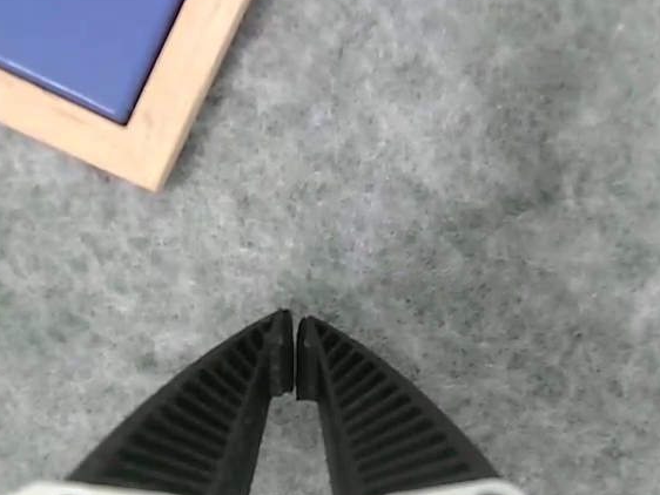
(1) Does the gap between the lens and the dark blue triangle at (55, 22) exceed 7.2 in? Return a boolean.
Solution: false
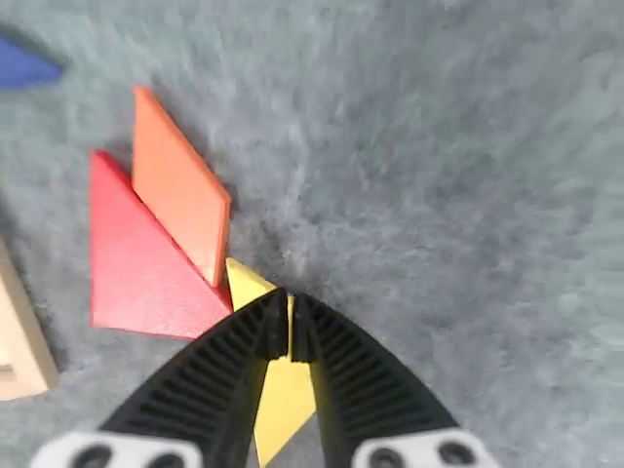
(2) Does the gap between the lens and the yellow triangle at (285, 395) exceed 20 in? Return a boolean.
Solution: false
